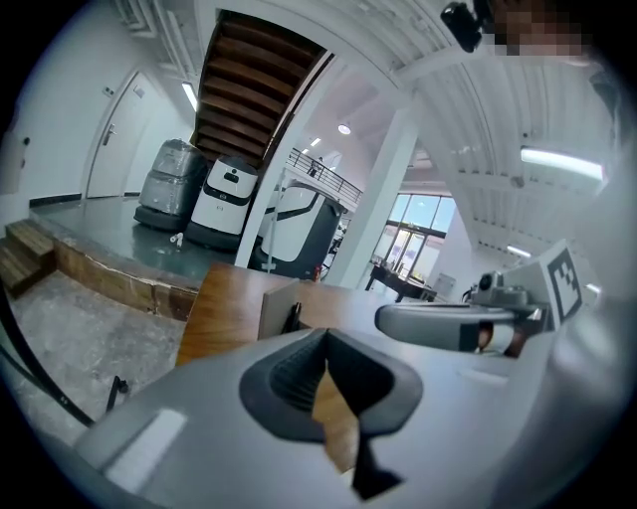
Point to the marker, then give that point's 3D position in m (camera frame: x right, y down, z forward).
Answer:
(292, 317), at (-0.043, 0.096, 0.218)

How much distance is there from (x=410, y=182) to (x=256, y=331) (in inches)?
284.91

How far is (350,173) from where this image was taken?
16.289 ft

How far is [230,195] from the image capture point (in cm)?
135.3

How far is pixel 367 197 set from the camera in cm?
125.0

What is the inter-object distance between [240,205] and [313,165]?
445.8cm

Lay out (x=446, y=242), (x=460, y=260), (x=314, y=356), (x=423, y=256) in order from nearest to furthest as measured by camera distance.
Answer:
(x=314, y=356) → (x=460, y=260) → (x=446, y=242) → (x=423, y=256)

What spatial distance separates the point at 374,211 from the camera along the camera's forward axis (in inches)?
46.02

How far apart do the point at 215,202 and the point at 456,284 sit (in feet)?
21.22

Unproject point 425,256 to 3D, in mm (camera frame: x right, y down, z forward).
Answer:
(4219, 79, 5306)

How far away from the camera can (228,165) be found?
125.9 cm

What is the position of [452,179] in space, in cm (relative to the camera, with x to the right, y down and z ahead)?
(219.6, -126.0, 185.8)

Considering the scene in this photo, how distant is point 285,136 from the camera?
0.93 meters

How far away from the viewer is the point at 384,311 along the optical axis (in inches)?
4.04

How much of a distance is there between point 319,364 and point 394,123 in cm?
195.2

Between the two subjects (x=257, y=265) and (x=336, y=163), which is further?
(x=336, y=163)

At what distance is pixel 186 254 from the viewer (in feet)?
3.58

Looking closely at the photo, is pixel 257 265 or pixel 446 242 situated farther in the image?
pixel 446 242
